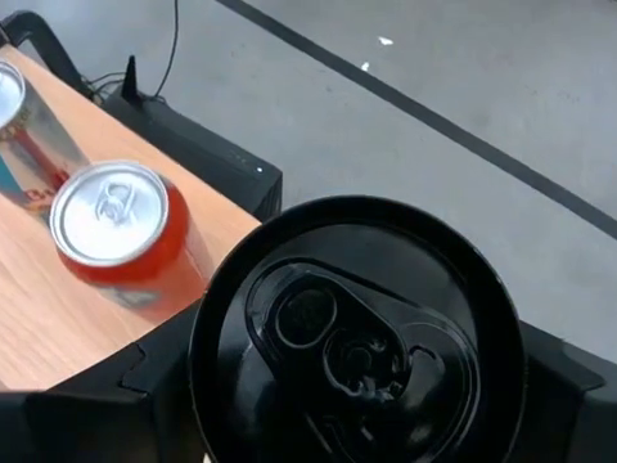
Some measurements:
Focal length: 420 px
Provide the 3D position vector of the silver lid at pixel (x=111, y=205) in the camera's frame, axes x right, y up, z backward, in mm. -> (-91, 14, -200)
